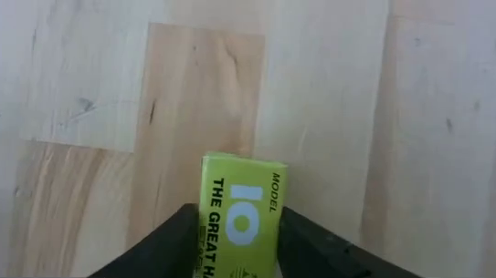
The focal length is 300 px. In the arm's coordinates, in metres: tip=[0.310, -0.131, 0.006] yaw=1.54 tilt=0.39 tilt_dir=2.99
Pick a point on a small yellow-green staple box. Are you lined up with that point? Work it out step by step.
Small yellow-green staple box: pixel (242, 231)
Going straight down, the gripper lands at: (236, 218)
Gap right in the picture ≈ -0.001 m
Gap up in the picture ≈ -0.002 m
Picture right, in the arm's axes = (cos(yaw), sin(yaw)) = (cos(1.54), sin(1.54)) = (0.031, 1.000)
Picture up, in the arm's axes = (-sin(yaw), cos(yaw)) = (-1.000, 0.031)
Move = gap right × picture right + gap up × picture up = -0.001 × (0.031, 1.000) + (-0.002) × (-1.000, 0.031) = (0.002, -0.001) m
New position = tip + move = (0.310, -0.131) + (0.002, -0.001) = (0.312, -0.132) m
Length of the move = √(0.002² + (-0.001)²) = 0.002 m
Lined up (within 0.02 m)? 0.002 < 0.02, so yes
